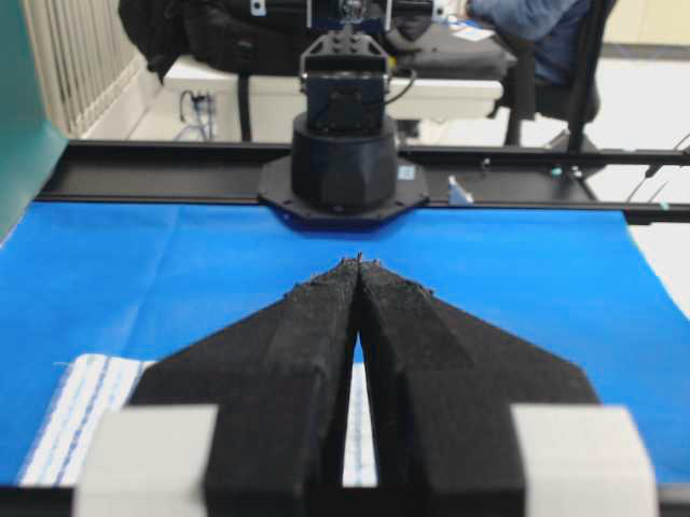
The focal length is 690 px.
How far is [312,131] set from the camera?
29.52 inches

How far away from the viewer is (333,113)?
72.9cm

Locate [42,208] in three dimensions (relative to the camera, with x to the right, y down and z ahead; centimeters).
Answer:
(-34.3, -5.4, 80.9)

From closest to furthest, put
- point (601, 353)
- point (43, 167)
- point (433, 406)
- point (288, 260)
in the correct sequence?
point (433, 406) → point (601, 353) → point (288, 260) → point (43, 167)

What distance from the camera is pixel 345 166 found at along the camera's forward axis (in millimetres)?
748

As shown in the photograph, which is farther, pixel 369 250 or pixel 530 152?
pixel 530 152

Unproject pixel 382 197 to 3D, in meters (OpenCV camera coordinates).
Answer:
(0.057, -0.065, 0.787)

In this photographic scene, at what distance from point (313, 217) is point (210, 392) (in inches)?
27.28

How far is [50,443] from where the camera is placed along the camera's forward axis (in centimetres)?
48.7

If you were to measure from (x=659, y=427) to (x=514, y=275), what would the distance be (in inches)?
8.55

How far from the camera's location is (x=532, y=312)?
0.628 meters

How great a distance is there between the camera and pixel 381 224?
77.3 centimetres

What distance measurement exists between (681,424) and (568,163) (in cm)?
48.5

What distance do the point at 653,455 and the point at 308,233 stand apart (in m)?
0.410

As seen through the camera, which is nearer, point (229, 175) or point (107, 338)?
point (107, 338)

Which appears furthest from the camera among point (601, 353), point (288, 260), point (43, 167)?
point (43, 167)

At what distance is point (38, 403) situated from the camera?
52.4 centimetres

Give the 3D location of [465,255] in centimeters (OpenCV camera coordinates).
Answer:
(13.8, 0.2, 71.5)

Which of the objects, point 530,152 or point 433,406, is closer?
point 433,406

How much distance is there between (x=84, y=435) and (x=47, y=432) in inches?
1.11

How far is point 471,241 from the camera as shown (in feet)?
2.430

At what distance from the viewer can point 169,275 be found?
0.683 m

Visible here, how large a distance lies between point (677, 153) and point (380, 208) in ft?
1.446
